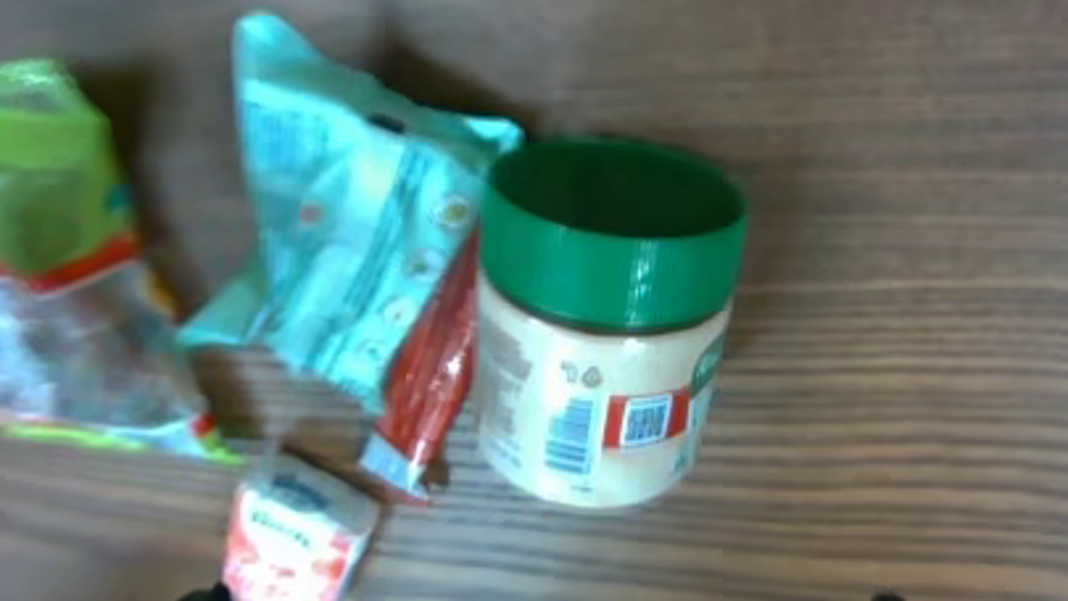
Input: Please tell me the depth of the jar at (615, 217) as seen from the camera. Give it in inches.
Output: 7.7 inches
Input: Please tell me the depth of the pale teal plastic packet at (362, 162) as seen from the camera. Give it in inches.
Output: 9.0 inches
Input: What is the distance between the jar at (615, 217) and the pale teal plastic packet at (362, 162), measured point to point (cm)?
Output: 7.5 centimeters
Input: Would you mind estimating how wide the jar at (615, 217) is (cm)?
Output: 6.3 centimeters
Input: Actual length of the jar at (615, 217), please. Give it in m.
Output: 0.099 meters
